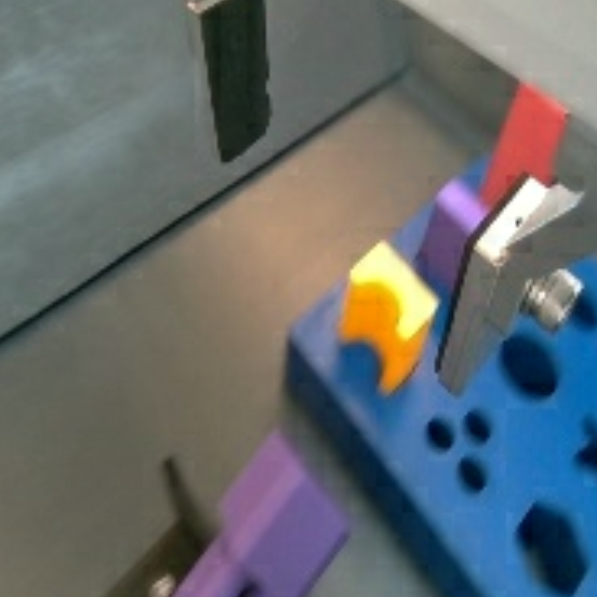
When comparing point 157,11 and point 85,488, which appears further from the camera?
point 157,11

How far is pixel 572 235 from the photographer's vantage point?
3.61 inches

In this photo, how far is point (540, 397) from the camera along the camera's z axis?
0.370 meters

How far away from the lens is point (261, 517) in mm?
221

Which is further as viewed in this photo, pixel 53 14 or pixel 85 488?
pixel 53 14

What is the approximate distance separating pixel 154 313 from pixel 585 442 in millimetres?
319

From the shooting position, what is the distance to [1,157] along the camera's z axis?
1.231 feet

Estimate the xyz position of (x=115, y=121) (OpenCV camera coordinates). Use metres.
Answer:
(-0.147, -0.106, 0.415)

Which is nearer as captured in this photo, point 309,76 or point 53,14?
point 53,14

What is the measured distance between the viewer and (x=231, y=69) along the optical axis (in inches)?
5.74

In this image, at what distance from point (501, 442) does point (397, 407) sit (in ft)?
0.225

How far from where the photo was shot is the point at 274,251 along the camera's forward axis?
0.442 metres

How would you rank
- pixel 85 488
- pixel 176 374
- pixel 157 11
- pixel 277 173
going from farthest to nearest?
pixel 277 173 → pixel 157 11 → pixel 176 374 → pixel 85 488

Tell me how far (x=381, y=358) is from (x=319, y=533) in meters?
0.131

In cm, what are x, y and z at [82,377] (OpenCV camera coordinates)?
(-15.7, 4.4, 37.1)

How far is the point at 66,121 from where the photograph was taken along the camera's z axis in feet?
1.304

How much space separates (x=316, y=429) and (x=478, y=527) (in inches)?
4.87

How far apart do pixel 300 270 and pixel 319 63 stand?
18.2cm

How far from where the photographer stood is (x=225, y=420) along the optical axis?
365mm

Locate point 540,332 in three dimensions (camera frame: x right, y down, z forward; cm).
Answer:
(17.6, 1.9, 36.0)

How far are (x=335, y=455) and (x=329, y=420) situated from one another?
0.025 metres

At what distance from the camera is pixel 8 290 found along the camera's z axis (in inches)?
14.83

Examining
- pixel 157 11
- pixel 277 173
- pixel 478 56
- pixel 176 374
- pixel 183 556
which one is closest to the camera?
pixel 183 556
